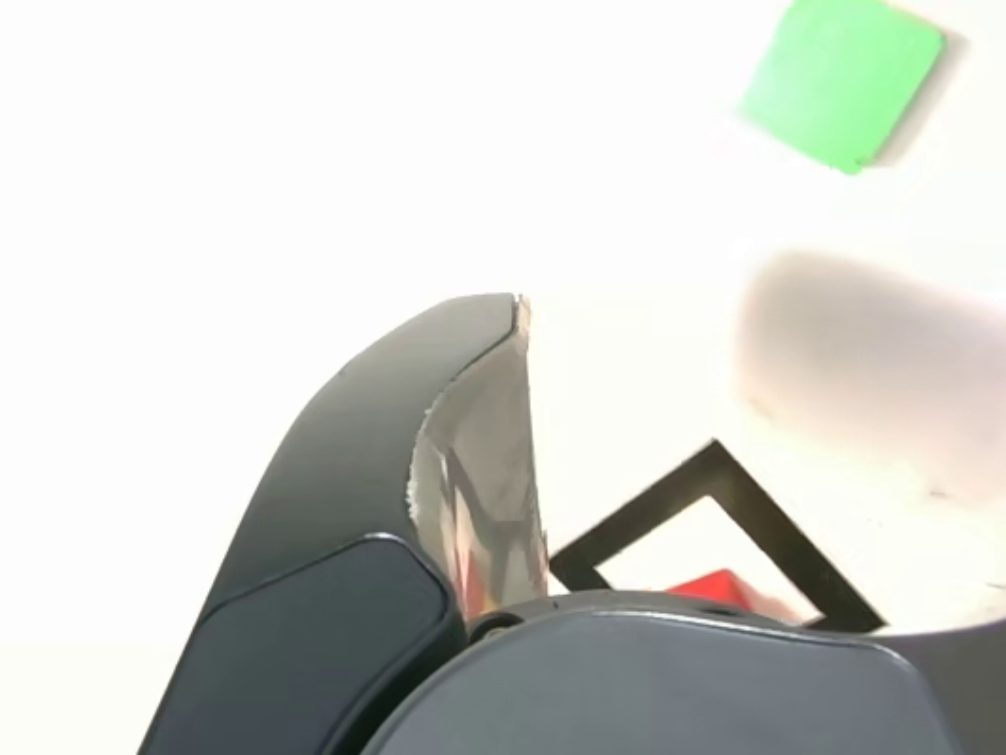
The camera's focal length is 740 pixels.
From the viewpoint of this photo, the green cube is 8 inches away.
